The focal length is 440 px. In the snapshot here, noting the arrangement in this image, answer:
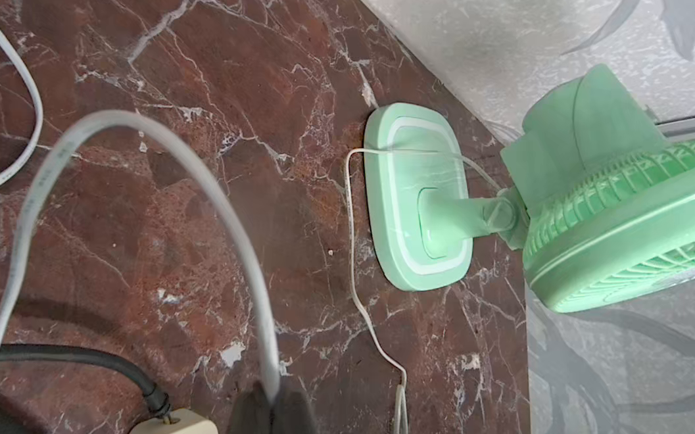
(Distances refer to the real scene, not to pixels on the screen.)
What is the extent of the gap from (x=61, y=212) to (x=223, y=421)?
6.67 inches

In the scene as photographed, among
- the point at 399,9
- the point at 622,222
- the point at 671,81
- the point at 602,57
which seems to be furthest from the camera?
the point at 671,81

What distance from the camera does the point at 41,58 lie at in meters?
0.221

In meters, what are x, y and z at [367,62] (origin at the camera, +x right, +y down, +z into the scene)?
(0.019, -0.163, 0.490)

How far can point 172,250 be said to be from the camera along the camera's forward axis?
0.282 metres

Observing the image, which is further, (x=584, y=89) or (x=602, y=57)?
(x=602, y=57)

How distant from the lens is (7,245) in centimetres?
20.5

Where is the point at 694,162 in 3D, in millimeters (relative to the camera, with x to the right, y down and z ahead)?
(206, -34, 309)

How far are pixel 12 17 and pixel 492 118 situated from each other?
27.25 inches

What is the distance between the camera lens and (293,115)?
387 mm

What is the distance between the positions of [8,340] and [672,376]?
2.609 ft

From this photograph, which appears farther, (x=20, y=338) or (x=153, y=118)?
(x=153, y=118)

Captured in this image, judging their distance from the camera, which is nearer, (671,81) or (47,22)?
(47,22)

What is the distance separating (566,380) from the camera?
0.781m

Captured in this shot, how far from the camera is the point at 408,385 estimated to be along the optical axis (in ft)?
1.597

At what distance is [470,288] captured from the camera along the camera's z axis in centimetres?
62.7

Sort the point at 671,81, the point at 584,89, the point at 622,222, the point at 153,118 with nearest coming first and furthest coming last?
the point at 153,118 → the point at 622,222 → the point at 584,89 → the point at 671,81

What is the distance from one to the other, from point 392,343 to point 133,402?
0.275 meters

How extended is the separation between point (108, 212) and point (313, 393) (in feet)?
0.713

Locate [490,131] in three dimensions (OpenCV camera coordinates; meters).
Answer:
(0.230, -0.138, 0.780)

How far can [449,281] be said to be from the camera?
1.762ft

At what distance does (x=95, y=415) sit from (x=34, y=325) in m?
0.059

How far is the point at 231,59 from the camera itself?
0.335 m
